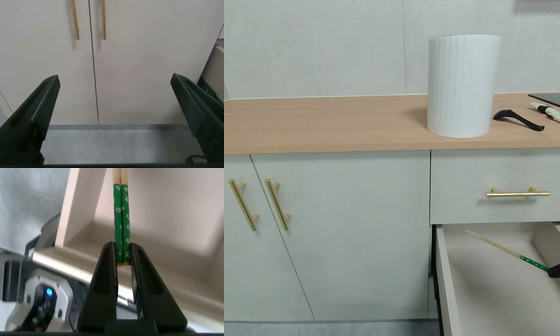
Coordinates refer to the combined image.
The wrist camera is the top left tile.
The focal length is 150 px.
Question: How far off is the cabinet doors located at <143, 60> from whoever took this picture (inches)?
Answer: approximately 21.6 in

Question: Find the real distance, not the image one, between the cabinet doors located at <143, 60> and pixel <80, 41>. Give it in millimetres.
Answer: approximately 226 mm

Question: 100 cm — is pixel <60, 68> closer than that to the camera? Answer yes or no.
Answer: yes

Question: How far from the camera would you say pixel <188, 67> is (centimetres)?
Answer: approximately 57.5 cm

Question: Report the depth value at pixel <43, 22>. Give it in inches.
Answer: approximately 18.0 in

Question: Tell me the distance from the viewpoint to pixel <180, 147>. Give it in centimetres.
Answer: approximately 79.7 cm

